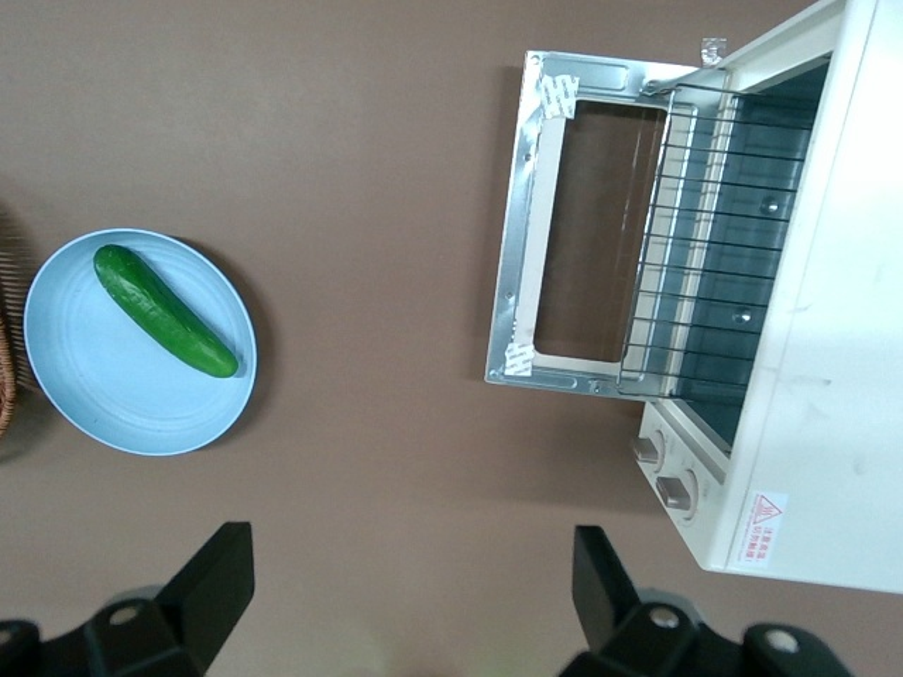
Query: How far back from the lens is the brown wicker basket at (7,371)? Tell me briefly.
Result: I'd estimate 20.5 in.
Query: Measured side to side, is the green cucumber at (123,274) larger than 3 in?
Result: no
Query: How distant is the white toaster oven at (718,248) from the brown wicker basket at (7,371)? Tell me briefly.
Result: About 26.4 in apart.
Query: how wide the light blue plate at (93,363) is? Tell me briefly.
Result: roughly 8.8 in
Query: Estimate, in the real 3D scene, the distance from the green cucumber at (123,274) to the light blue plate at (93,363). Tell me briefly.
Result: Straight line: 4.6 in.
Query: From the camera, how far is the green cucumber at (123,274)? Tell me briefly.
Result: About 19.3 in from the camera.
